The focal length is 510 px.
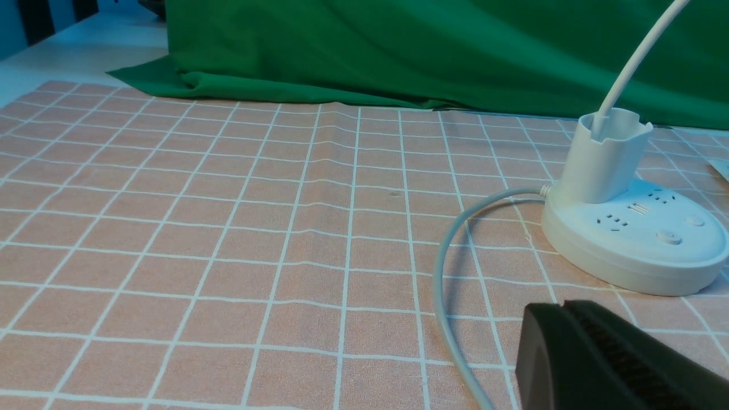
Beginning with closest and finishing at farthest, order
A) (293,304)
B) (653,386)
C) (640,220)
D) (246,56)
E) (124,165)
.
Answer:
(653,386), (293,304), (640,220), (124,165), (246,56)

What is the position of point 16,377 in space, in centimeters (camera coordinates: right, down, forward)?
(-18.6, 8.9, 27.4)

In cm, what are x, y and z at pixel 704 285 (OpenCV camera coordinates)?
(24.2, 5.3, 37.0)

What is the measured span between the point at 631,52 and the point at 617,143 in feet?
0.945

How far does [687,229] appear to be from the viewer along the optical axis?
386 millimetres

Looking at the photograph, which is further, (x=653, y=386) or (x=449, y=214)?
(x=449, y=214)

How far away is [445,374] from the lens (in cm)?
29.5

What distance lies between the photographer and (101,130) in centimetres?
53.2

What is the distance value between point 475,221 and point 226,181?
0.223 meters

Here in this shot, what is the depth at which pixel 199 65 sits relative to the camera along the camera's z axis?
636 mm

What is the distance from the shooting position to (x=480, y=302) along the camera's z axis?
1.144ft

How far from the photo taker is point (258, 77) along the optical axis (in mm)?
638

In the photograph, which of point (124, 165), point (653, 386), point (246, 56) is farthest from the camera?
point (246, 56)

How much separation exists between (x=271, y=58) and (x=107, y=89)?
0.662 feet

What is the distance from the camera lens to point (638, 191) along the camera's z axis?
1.417 ft

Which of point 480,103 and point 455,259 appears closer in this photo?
point 455,259

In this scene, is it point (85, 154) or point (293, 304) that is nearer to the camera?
point (293, 304)

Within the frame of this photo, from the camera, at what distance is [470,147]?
56.0cm

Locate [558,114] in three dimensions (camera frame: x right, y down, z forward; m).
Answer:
(0.238, -0.121, 0.643)

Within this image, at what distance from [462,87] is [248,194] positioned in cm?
32.2

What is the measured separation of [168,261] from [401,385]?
0.616ft

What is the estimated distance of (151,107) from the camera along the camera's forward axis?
1.944 feet

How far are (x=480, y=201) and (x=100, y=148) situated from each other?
36.3 centimetres
